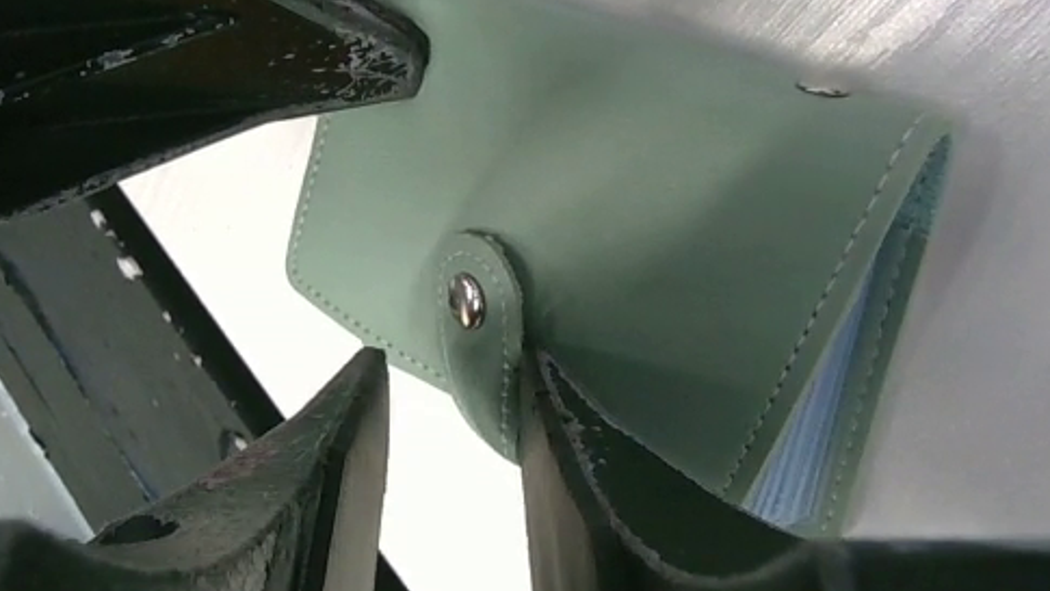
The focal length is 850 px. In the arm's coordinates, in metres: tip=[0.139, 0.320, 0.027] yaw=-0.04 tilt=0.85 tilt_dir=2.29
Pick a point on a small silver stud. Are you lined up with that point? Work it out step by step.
Small silver stud: at (464, 291)
Going straight down, the gripper lands at: (468, 357)
Error right in the picture: about -0.001 m
Error up in the picture: about 0.013 m
Picture right, in the arm's axes = (cos(yaw), sin(yaw)) = (cos(-0.04), sin(-0.04)) = (0.999, -0.040)
Picture up, in the arm's axes = (-sin(yaw), cos(yaw)) = (0.040, 0.999)
Move = error right * picture right + error up * picture up = -0.001 * (0.999, -0.040) + 0.013 * (0.040, 0.999) = (0.000, 0.013) m
New position = tip + move = (0.139, 0.320) + (0.000, 0.013) = (0.139, 0.333) m
Length of the move = sqrt(0.000^2 + 0.013^2) = 0.013 m
Lined up (within 0.02 m)? 0.013 < 0.02, so yes
